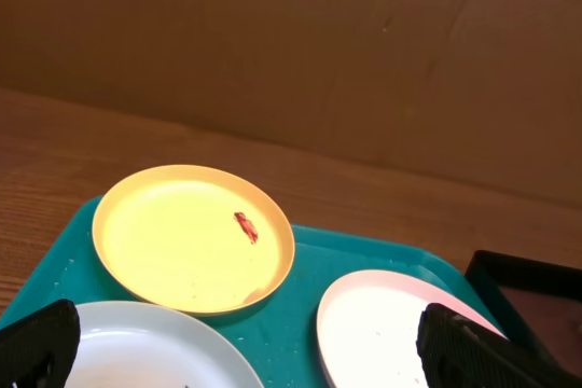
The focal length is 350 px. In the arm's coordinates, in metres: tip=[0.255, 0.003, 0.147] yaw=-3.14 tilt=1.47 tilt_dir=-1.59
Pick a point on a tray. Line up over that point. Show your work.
Tray: pixel (271, 334)
Going straight down, the gripper lands: below the image
Offset right in the image ≈ 0.056 m
Offset up in the image ≈ 0.116 m
Image right, in the arm's axes = (cos(yaw), sin(yaw)) = (cos(-3.14), sin(-3.14)) = (-1.000, -0.002)
Image up, in the arm's axes = (-sin(yaw), cos(yaw)) = (0.002, -1.000)
Move = offset right × image right + offset up × image up = 0.056 × (-1.000, -0.002) + 0.116 × (0.002, -1.000) = (-0.056, -0.116) m
Target = tip + move = (0.255, 0.003) + (-0.056, -0.116) = (0.199, -0.113) m
Length of the move = √((-0.056)² + (-0.116)²) = 0.129 m
Already lined up (within 0.02 m)? 0.129 ≥ 0.02, so no
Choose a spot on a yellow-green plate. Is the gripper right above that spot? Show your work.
Yellow-green plate: pixel (179, 252)
Going straight down, the gripper lands: below the image
Offset right in the image ≈ -0.031 m
Offset up in the image ≈ 0.183 m
Image right, in the arm's axes = (cos(yaw), sin(yaw)) = (cos(-3.14), sin(-3.14)) = (-1.000, -0.002)
Image up, in the arm's axes = (-sin(yaw), cos(yaw)) = (0.002, -1.000)
Move = offset right × image right + offset up × image up = -0.031 × (-1.000, -0.002) + 0.183 × (0.002, -1.000) = (0.031, -0.183) m
Target = tip + move = (0.255, 0.003) + (0.031, -0.183) = (0.286, -0.180) m
Length of the move = √(0.031² + (-0.183)²) = 0.186 m
Lined up (within 0.02 m)? 0.186 ≥ 0.02, so no
